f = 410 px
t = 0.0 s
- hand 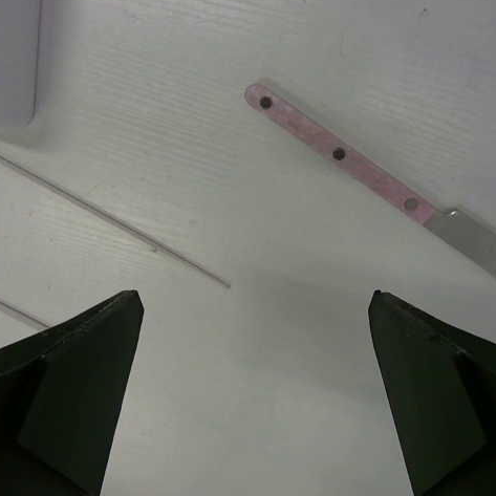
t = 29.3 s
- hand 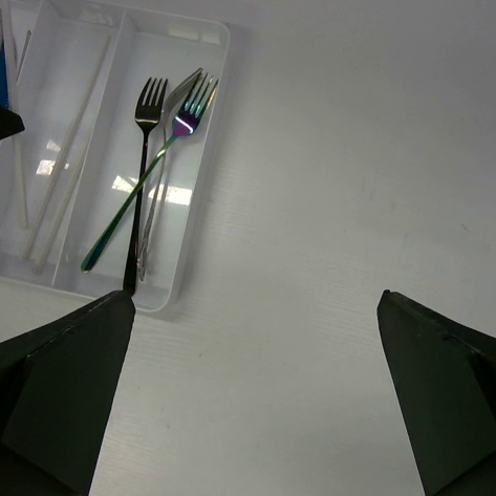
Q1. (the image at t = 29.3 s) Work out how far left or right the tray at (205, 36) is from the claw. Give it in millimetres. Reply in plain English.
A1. Centering the tool tip on the tray at (205, 36) calls for a sideways translation of 48 millimeters to the left.

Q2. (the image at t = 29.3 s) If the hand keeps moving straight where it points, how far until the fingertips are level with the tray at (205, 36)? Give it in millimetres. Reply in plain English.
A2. The fingertips would draw even with the tray at (205, 36) after a forward move of 326 millimeters.

